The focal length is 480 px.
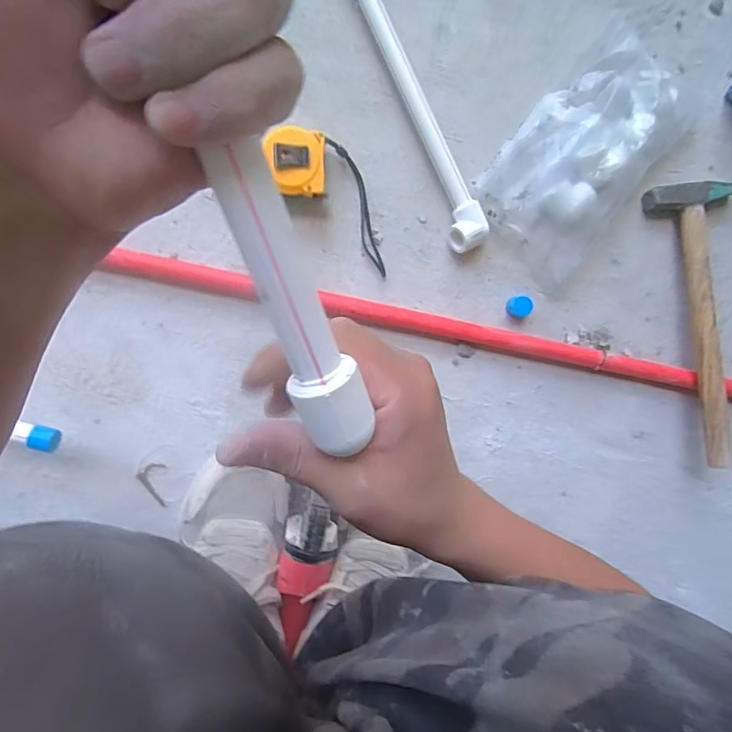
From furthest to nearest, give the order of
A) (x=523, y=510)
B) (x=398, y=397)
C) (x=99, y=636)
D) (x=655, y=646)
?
(x=523, y=510) → (x=398, y=397) → (x=655, y=646) → (x=99, y=636)

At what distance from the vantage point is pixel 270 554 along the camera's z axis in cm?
46.5

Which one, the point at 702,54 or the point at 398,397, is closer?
the point at 398,397

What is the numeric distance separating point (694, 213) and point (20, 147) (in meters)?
0.602

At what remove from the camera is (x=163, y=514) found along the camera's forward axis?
51.8 centimetres

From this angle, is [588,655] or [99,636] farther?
[588,655]

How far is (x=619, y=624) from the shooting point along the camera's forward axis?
15.0cm

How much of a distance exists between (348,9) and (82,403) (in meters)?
0.494

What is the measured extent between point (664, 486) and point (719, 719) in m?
0.529

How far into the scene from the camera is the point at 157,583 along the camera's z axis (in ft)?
0.455

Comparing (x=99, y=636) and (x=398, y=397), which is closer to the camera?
(x=99, y=636)

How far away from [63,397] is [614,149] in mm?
619

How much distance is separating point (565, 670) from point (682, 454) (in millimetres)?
521

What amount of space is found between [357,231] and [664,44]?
38.6cm

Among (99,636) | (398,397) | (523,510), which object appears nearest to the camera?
(99,636)

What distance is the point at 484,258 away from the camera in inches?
20.68

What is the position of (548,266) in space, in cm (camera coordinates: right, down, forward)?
(20.1, -11.0, 52.6)

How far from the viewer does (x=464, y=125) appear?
1.670 feet

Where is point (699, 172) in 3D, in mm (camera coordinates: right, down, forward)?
(368, -214, 527)

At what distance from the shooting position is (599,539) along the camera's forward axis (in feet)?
1.858

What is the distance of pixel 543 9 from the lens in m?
0.504

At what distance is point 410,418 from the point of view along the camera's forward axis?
8.40 inches

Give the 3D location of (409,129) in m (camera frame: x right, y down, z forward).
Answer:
(0.046, -0.250, 0.505)
